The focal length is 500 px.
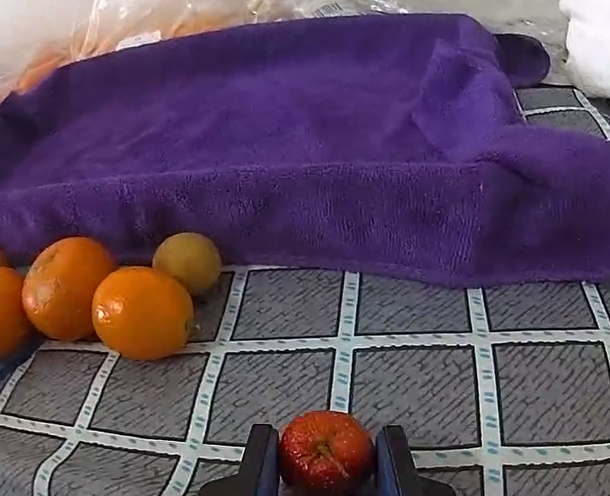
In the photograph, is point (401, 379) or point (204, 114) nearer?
point (401, 379)

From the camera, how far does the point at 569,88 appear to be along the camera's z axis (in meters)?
0.27

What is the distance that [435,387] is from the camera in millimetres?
137

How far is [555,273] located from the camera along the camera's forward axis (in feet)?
0.52

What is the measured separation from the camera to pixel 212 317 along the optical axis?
0.580ft

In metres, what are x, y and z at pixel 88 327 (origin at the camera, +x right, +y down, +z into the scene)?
(-0.081, 0.028, 0.172)

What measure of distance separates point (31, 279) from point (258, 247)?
90mm

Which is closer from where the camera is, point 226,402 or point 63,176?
point 226,402

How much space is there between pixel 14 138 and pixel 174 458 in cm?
29.8

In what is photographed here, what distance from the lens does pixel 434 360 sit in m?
0.14

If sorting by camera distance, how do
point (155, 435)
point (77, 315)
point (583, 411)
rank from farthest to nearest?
1. point (77, 315)
2. point (155, 435)
3. point (583, 411)

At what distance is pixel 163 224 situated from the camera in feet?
0.63

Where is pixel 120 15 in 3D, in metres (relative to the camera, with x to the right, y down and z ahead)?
(-0.176, -0.227, 0.421)

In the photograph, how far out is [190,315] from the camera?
0.533ft

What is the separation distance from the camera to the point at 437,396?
134 mm

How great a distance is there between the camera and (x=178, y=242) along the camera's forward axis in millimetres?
180

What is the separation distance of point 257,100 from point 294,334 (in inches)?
7.40

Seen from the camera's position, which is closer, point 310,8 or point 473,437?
point 473,437

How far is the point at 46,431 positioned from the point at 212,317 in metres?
0.07

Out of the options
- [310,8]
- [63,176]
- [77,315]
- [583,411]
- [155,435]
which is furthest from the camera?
[310,8]

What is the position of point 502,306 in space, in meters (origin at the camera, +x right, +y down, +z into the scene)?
(0.065, 0.018, 0.156)
